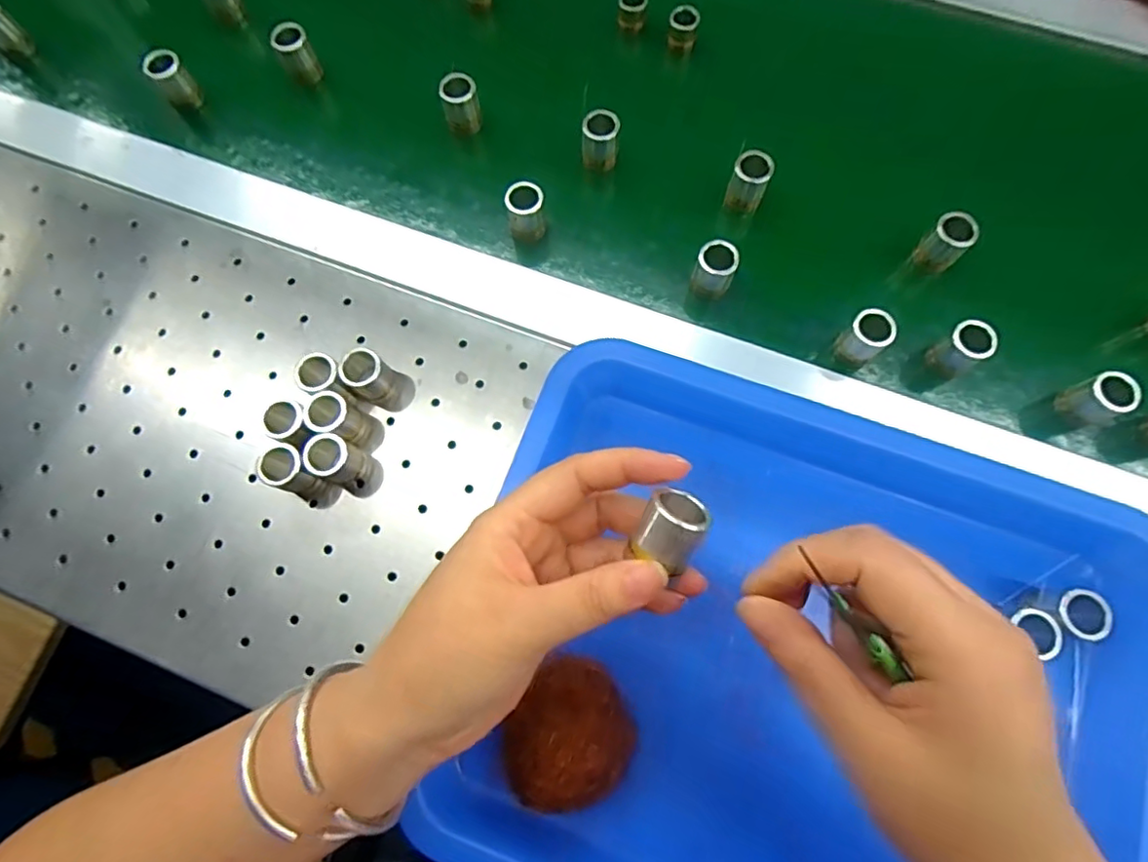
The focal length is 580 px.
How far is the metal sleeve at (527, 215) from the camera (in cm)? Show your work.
Opposite edges: (523, 180), (527, 243)
Actual size ≈ 3.9 cm
Size in the image = √((527 − 523)² + (243 − 180)²) = 63 px
Depth = focal length × actual size / size in the image = 580 × 3.9 / 63 = 35.9 cm
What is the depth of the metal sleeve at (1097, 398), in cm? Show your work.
Opposite edges: (1058, 412), (1133, 377)
Actual size ≈ 4.6 cm
Size in the image = √((1133 − 1058)² + (412 − 377)²) = 83 px
Depth = focal length × actual size / size in the image = 580 × 4.6 / 83 = 32.1 cm
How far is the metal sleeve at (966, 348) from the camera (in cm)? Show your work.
Opposite edges: (938, 372), (991, 326)
Actual size ≈ 4.0 cm
Size in the image = √((991 − 938)² + (372 − 326)²) = 70 px
Depth = focal length × actual size / size in the image = 580 × 4.0 / 70 = 33.1 cm
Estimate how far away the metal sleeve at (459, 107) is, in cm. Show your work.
Opposite edges: (453, 71), (466, 135)
Actual size ≈ 4.3 cm
Size in the image = √((466 − 453)² + (135 − 71)²) = 65 px
Depth = focal length × actual size / size in the image = 580 × 4.3 / 65 = 38.4 cm
